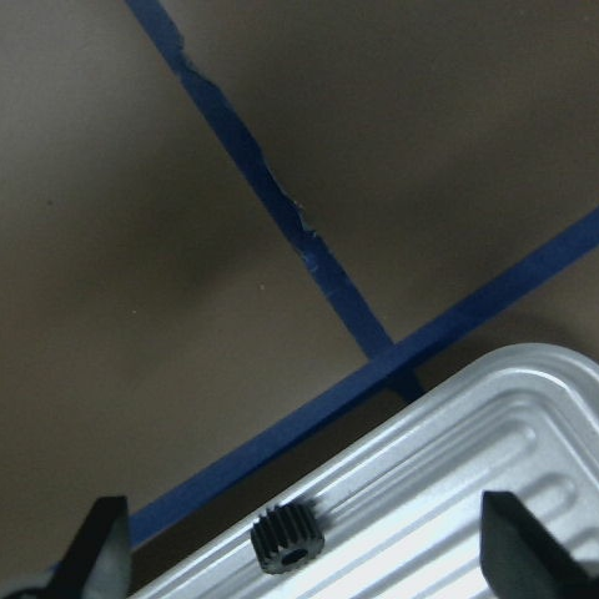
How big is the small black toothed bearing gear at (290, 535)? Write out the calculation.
True size ≈ 2.1 cm
Edges: (255, 548), (317, 526)
Size in the image = sqrt((317 - 255)^2 + (548 - 526)^2) = 66 px
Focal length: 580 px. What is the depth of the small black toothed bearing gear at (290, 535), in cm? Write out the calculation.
Depth = focal length * true size / size in the image = 580 * 2.1 / 66 = 18.5 cm
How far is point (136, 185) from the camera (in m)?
0.207
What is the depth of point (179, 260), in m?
0.205
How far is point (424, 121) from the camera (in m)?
0.192
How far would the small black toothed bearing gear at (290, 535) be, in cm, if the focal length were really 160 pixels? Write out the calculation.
Depth = focal length * true size / size in the image = 160 * 2.1 / 66 = 5.1 cm
